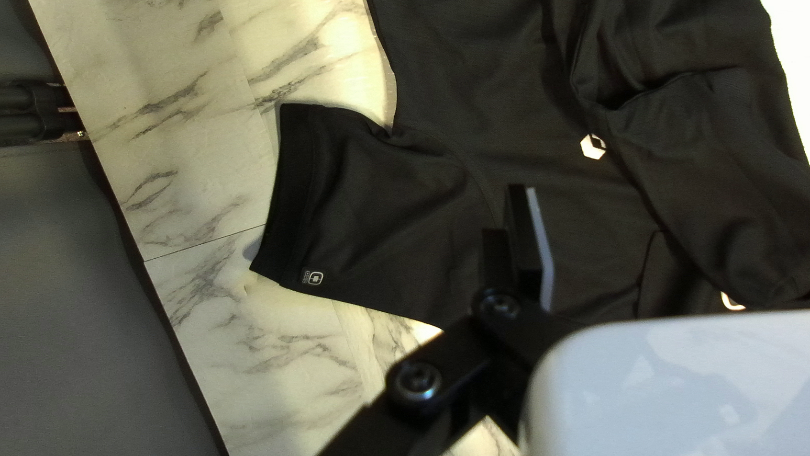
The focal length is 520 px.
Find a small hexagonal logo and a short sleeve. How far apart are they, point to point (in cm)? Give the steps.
Small hexagonal logo: pixel (594, 147), depth ≈ 41.8 cm
Short sleeve: pixel (382, 216), depth ≈ 44.3 cm
Difference in the image plane ≈ 18.4 cm
Depth difference = 44.3 − 41.8 = 2.5 cm
Straight-line distance = √(difference in the image plane² + depth difference²) = √(18.4² + 2.5²) = 18.6 cm
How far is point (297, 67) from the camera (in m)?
0.426
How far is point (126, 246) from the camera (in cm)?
47.1
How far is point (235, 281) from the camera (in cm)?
46.9
